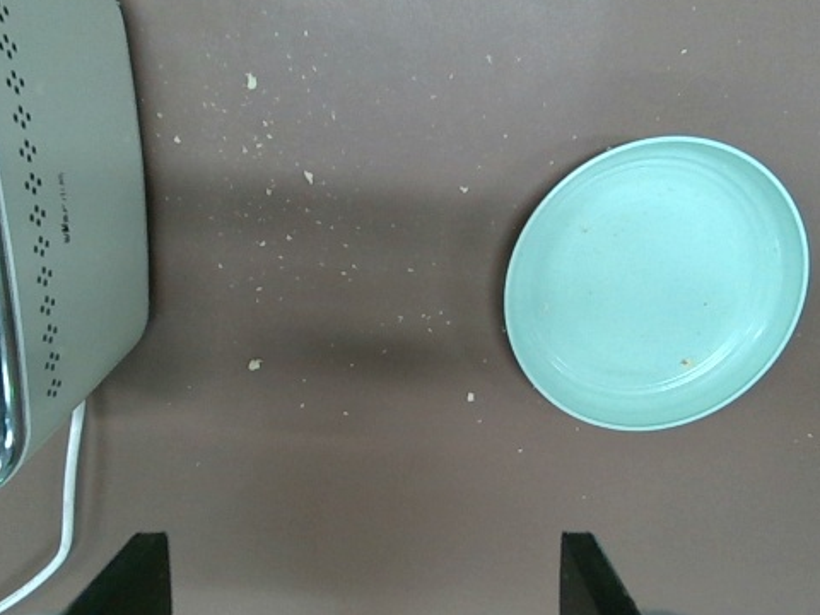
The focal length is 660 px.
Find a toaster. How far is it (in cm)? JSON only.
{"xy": [2, 272], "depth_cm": 25.1}
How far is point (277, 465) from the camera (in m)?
0.48
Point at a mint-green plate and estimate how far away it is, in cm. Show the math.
Pixel: (660, 275)
Opposite edges: (525, 370), (788, 195)
Span in pixels = sqrt((788 - 525)^2 + (370 - 195)^2) = 316 px
Physical span ≈ 19.9 cm
Depth = focal length * physical span / span in pixels = 660 * 19.9 / 316 = 41.6 cm
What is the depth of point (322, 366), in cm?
45.7
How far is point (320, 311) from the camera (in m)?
0.44
